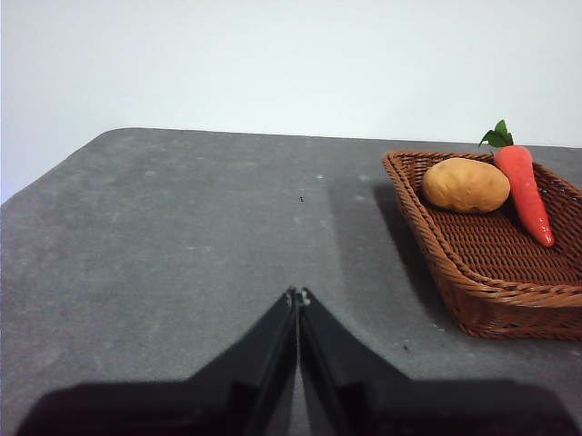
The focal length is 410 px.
Input: depth from camera for the surface at (468, 20)
A) 35.4 cm
B) 67.2 cm
C) 127.7 cm
Output: B
Input: Is the surface at (458, 78) less than 170 cm from the camera?
A) Yes
B) No
Output: A
Input: What depth does the camera see the surface at (165, 35) at?
A) 94.9 cm
B) 66.5 cm
Output: B
Input: Looking at this photo, what's the depth of the surface at (536, 65)?
A) 41.1 cm
B) 71.1 cm
Output: B
Input: Hey, which is nearer the camera, the surface at (132, 207) or the surface at (265, 141)?
A) the surface at (265, 141)
B) the surface at (132, 207)
Output: B
Input: Give me the depth of the surface at (293, 137).
A) 17.2 cm
B) 73.7 cm
C) 45.4 cm
D) 28.0 cm
Output: B
Input: Estimate how far the surface at (536, 65) lies from the surface at (265, 141) in the physical scene.
A) 89.5 cm
B) 48.4 cm
Output: B
